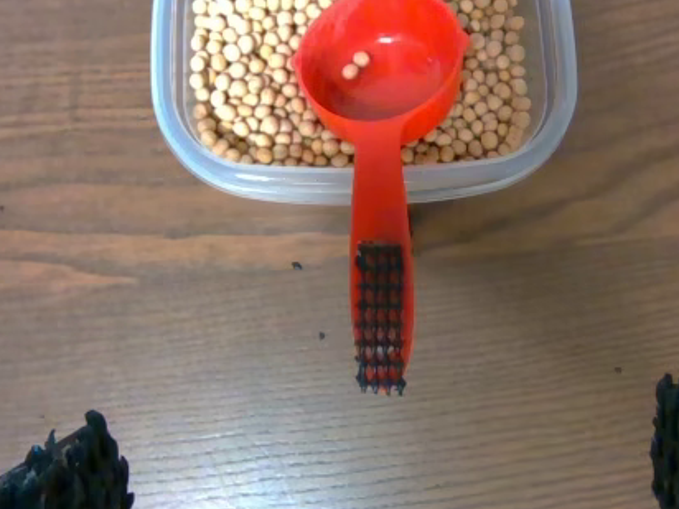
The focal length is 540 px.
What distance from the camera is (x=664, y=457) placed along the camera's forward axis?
3.47 inches

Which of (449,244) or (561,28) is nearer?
(561,28)

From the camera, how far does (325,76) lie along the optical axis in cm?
22.2

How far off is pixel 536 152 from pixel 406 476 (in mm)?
157

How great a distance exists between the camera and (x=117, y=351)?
259 mm

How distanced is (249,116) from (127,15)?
11.9 centimetres

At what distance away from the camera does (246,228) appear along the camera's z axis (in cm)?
26.6

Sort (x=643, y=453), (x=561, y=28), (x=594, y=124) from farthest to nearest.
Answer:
(x=594, y=124) → (x=643, y=453) → (x=561, y=28)

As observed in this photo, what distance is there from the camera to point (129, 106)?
0.276 m

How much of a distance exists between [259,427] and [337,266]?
0.084m

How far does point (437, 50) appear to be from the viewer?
0.220m

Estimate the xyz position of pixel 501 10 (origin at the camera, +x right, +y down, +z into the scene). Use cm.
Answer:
(7.0, -10.5, 22.6)

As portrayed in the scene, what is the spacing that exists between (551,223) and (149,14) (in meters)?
0.233

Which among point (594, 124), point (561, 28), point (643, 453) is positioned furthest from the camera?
point (594, 124)

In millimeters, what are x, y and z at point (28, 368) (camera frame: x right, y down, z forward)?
(-146, 54, 258)

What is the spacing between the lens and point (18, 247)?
266mm

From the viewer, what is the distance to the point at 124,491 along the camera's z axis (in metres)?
0.101

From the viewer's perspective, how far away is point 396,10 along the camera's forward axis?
0.722 feet

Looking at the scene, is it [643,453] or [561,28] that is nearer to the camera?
[561,28]

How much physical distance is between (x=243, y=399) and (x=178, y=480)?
0.046 metres

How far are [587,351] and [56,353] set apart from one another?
25.5cm

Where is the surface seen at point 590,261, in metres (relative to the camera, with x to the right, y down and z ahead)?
(0.126, 0.003, 0.261)
